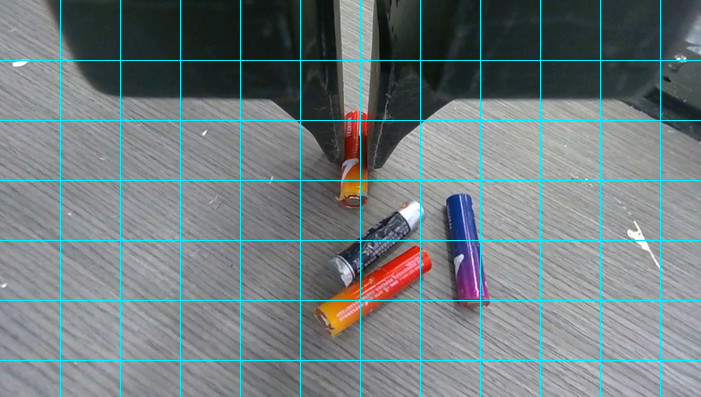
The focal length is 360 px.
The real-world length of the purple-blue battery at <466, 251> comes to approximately 44 millimetres.
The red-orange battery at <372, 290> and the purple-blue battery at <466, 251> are 39 millimetres apart.
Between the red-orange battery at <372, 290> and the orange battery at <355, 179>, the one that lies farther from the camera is the orange battery.
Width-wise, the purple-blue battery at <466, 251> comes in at 10 millimetres.
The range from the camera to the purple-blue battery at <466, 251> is 130 millimetres.
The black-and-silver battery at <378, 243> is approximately 11 millimetres in width.
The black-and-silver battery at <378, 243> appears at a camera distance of 125 millimetres.
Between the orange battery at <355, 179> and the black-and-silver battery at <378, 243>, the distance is 27 millimetres.
